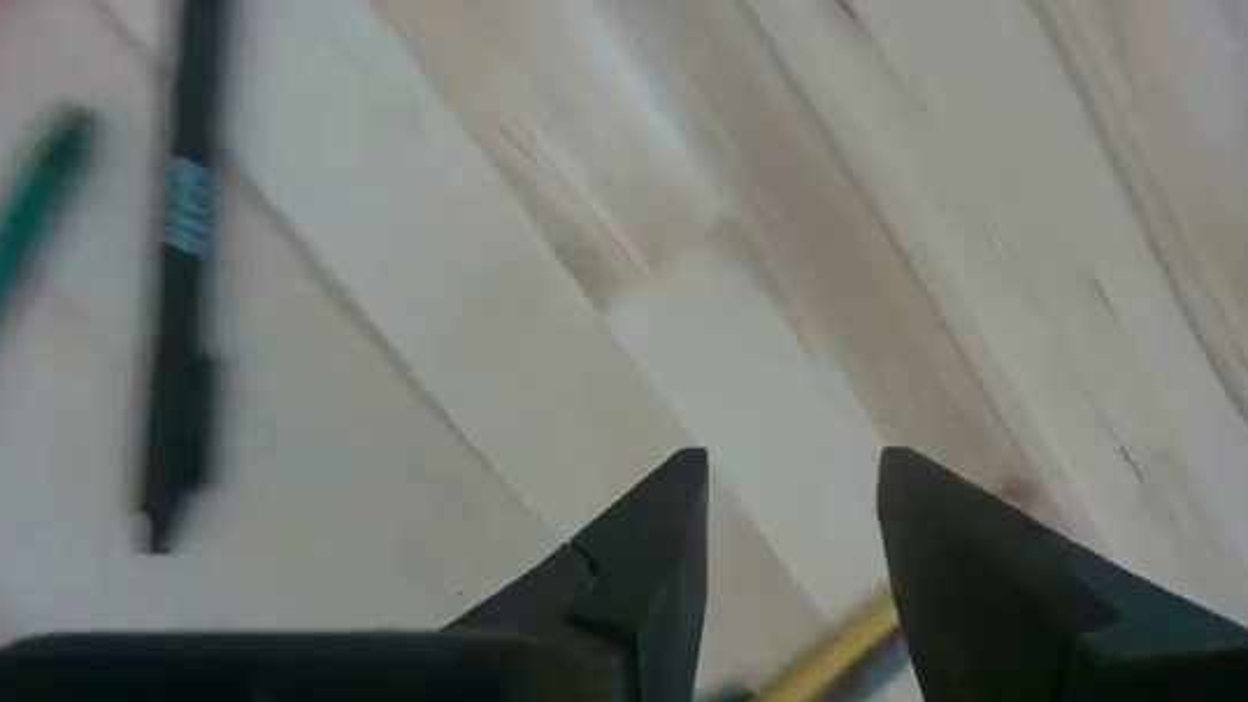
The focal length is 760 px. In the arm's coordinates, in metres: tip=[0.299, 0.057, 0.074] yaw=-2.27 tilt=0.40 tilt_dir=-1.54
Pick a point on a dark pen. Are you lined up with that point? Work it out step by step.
Dark pen: pixel (184, 231)
Spot straight below the gripper: (663, 388)
Error right in the image ≈ -0.102 m
Error up in the image ≈ 0.039 m
Image right, in the arm's axes = (cos(yaw), sin(yaw)) = (cos(-2.27), sin(-2.27)) = (-0.644, -0.765)
Image up, in the arm's axes = (-sin(yaw), cos(yaw)) = (0.765, -0.644)
Move = error right · image right + error up · image up = -0.102 · (-0.644, -0.765) + 0.039 · (0.765, -0.644) = (0.096, 0.053) m
Target = tip + move = (0.299, 0.057) + (0.096, 0.053) = (0.395, 0.110) m
Length of the move = √(0.096² + 0.053²) = 0.110 m
Lined up (within 0.02 m)? 0.110 ≥ 0.02, so no
